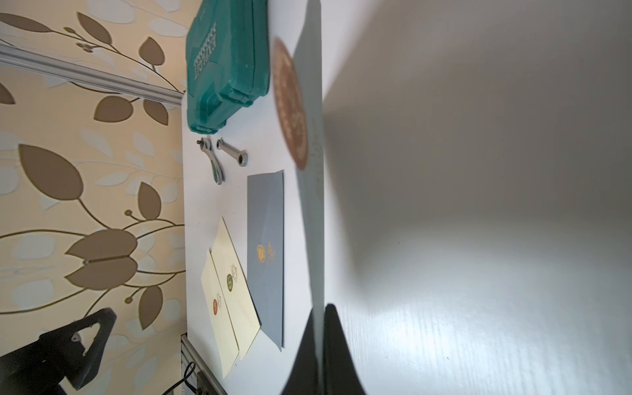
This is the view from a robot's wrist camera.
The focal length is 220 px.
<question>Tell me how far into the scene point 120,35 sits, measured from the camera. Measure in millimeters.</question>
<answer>520 millimetres</answer>
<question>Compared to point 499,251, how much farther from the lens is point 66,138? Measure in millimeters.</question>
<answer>458 millimetres</answer>
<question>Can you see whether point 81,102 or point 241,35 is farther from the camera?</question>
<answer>point 81,102</answer>
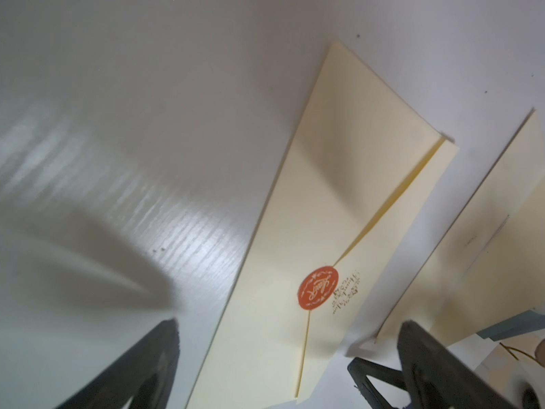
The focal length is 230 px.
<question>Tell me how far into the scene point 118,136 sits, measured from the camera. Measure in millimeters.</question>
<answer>77 millimetres</answer>
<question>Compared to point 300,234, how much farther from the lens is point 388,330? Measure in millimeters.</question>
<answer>92 millimetres</answer>
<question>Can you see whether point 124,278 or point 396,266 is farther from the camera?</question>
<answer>point 396,266</answer>
